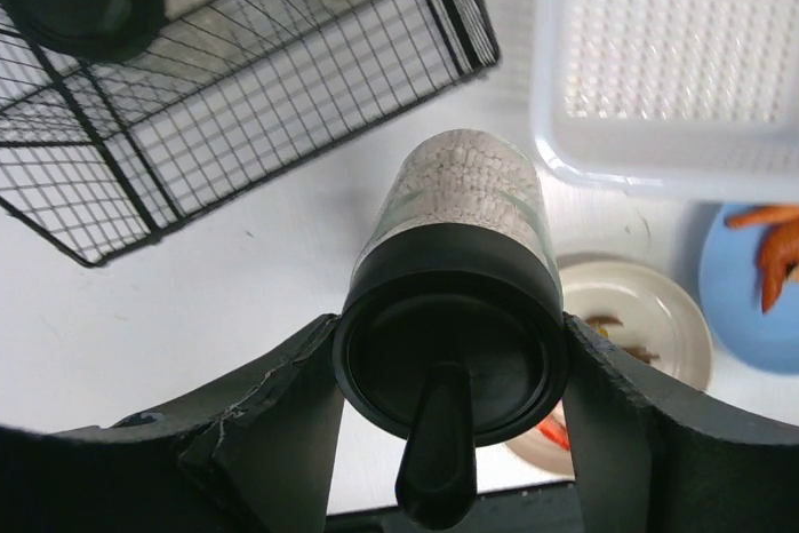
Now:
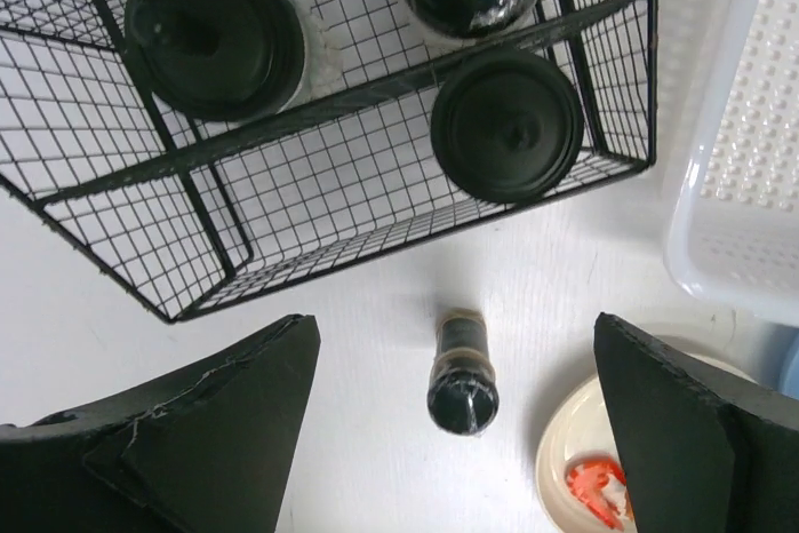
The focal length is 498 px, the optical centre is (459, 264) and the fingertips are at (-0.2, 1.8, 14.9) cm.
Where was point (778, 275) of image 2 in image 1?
[654, 159]
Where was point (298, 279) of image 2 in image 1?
[215, 203]
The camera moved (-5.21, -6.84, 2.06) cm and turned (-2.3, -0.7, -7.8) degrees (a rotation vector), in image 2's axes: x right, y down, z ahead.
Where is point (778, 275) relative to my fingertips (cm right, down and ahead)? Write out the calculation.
In image 1: (654, 159)
Lens distortion: small
With the camera's turn undone = (654, 159) rotated by (2.3, 0.7, 7.8) degrees = (677, 166)
Disparity in y = 166 − 275 = -109 px
Pixels from centre = 166 − 264 = -98 px
Depth = (focal length × move down − pixels from centre × move ahead) / disparity = (498 × (-6.84) − (-98) × 2.06) / (-109) = (-3406.32 − (-201.88)) / (-109) = -3204.44 / (-109) = 29.4 cm
Right of the camera ≈ 19.1 cm
Down from the camera ≈ 0.6 cm
From the fingertips = (right, down, depth) − fingertips = (19.1, 0.6, 29.4) − (-0.2, 1.8, 14.9) = (19.3, -1.2, 14.5) cm
Is that point where the fingertips would close? no
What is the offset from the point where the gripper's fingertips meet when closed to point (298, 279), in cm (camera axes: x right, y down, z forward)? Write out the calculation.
In image 1: (215, 203)
Lens distortion: small
With the camera's turn undone = (215, 203) rotated by (2.3, 0.7, 7.8) degrees = (233, 151)
Disparity in y = 151 − 279 = -128 px
Pixels from centre = 151 − 264 = -113 px
Depth = (focal length × move down − pixels from centre × move ahead) / disparity = (498 × (-6.84) − (-113) × 2.06) / (-128) = (-3406.32 − (-232.78)) / (-128) = -3173.54 / (-128) = 24.8 cm
Right of the camera = (x − centre x) × depth / focal length = (298 − 459) × 24.8 / 498 = -8.0 cm
Down from the camera = (y − centre y) × depth / focal length = (279 − 264) × 24.8 / 498 = 0.7 cm
From the fingertips = (right, down, depth) − fingertips = (-8.0, 0.7, 24.8) − (-0.2, 1.8, 14.9) = (-7.8, -1.1, 9.9) cm
Is that point where the fingertips would close? no
